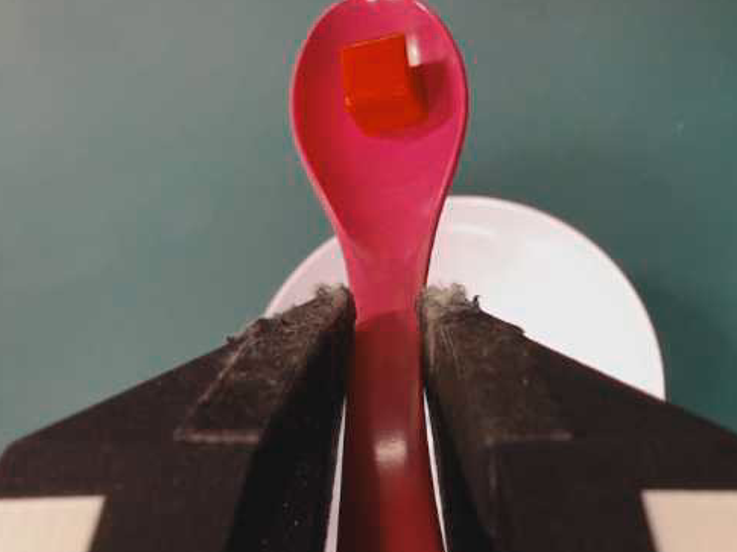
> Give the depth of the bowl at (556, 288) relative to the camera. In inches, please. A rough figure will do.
15 inches
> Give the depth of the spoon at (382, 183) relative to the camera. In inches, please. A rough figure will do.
7 inches
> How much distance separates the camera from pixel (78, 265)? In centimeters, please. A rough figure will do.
49 centimeters
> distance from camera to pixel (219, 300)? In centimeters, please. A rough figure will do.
46 centimeters
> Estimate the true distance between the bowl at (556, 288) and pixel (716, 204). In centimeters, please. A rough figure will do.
9 centimeters
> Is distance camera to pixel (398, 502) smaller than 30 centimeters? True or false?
true
